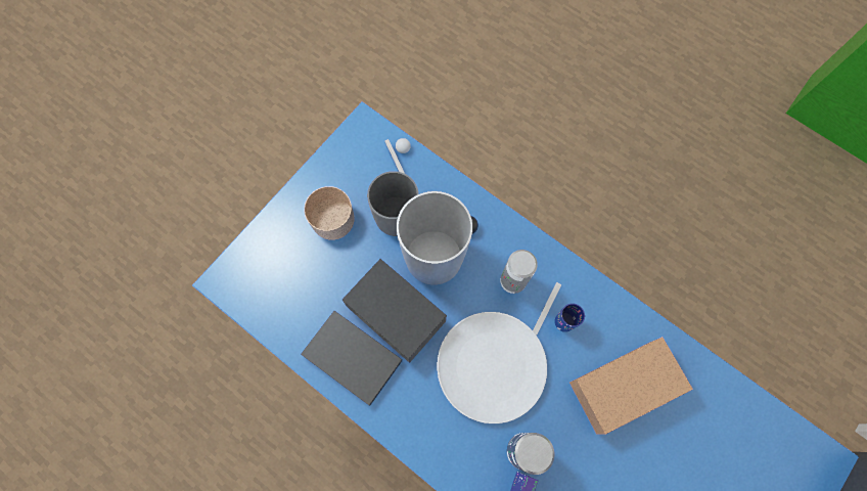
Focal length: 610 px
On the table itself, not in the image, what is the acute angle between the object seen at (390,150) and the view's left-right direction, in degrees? 66
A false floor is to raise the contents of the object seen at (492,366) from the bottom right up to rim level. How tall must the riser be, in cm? 1.6
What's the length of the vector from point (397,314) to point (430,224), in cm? 19.9
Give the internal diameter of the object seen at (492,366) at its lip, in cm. 20.3
